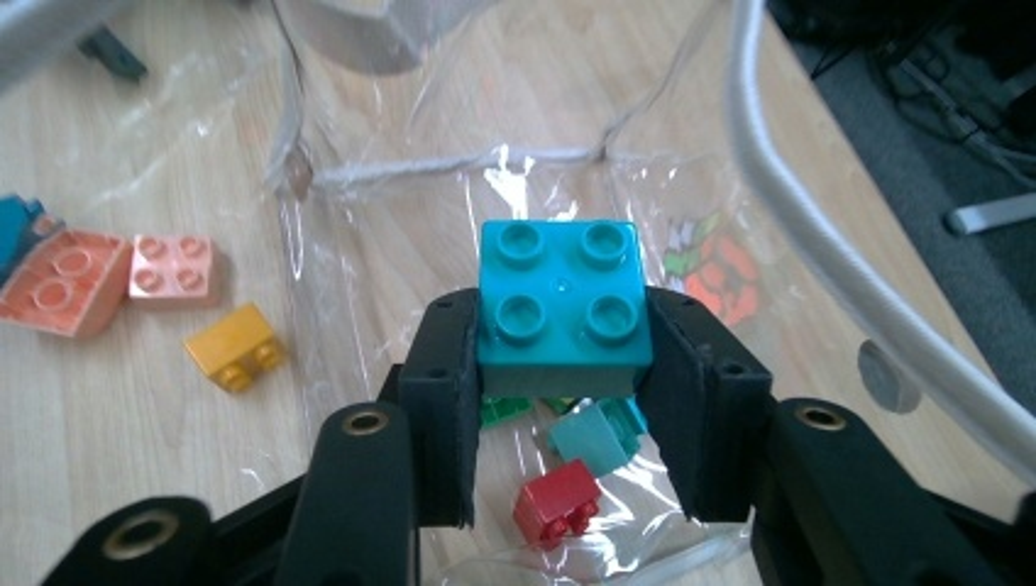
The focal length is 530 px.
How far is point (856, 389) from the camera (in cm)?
33.2
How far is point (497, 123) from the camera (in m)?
0.34
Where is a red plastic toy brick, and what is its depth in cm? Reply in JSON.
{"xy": [555, 506], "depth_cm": 22.8}
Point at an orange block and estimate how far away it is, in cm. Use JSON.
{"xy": [62, 294], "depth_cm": 22.4}
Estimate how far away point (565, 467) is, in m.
0.24
